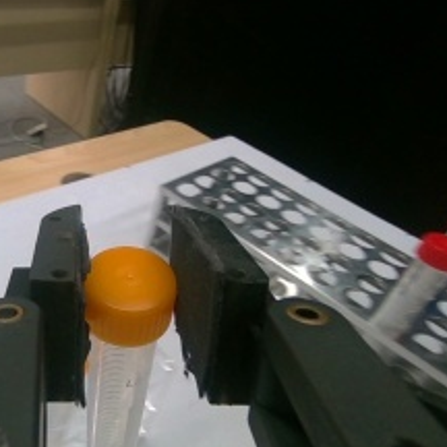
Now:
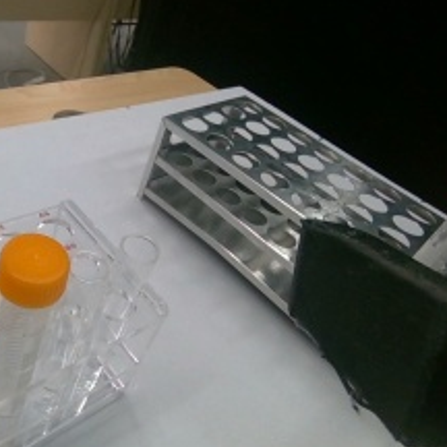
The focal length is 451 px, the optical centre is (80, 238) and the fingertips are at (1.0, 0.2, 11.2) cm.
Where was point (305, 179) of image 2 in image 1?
[288, 232]
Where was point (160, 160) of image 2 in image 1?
[160, 221]
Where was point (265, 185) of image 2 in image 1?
[253, 240]
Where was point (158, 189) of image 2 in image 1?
[160, 245]
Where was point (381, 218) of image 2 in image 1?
[358, 264]
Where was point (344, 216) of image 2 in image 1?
[324, 265]
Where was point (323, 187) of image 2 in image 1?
[306, 239]
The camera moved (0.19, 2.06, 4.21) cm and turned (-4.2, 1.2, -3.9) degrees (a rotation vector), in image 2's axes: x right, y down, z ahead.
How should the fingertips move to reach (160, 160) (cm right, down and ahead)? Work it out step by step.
Same point in image 1: (160, 221)
Lens distortion: small
With the camera's turn undone = (160, 221) rotated by (4.2, -1.2, 3.9) degrees = (153, 193)
Parallax in y = 193 − 160 = 33 px
Pixels from centre = 193 − 238 = -45 px
Depth = (focal length × move down − pixels from centre × move ahead) ÷ parallax = (451 × 2.06 − (-45) × 4.21) ÷ 33 = (929.06 − (-189.45)) ÷ 33 = 1118.51 ÷ 33 = 33.9 cm
Right of the camera = (x − centre x) × depth ÷ focal length = (160 − 80) × 33.9 ÷ 451 = 6.0 cm
Down from the camera = (y − centre y) × depth ÷ focal length = (160 − 238) × 33.9 ÷ 451 = -5.9 cm
From the fingertips = (right, down, depth) − fingertips = (6.0, -5.9, 33.9) − (1.0, 0.2, 11.2) = (5.0, -6.1, 22.7) cm
Between the fingers? no
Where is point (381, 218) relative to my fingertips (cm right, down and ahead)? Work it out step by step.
Same point in image 1: (358, 264)
Lens distortion: small
With the camera's turn undone = (358, 264) rotated by (4.2, -1.2, 3.9) degrees = (343, 249)
Parallax in x = 343 − 381 = -38 px
Pixels from centre = 343 − 80 = 263 px
Depth = (focal length × move right − pixels from centre × move ahead) ÷ parallax = (451 × 0.19 − 263 × 4.21) ÷ (-38) = (85.69 − 1107.23) ÷ (-38) = -1021.54 ÷ (-38) = 26.9 cm
Right of the camera ≈ 18.2 cm
Down from the camera ≈ -1.2 cm
From the fingertips = (right, down, depth) − fingertips = (18.2, -1.2, 26.9) − (1.0, 0.2, 11.2) = (17.2, -1.4, 15.7) cm
Between the fingers? no
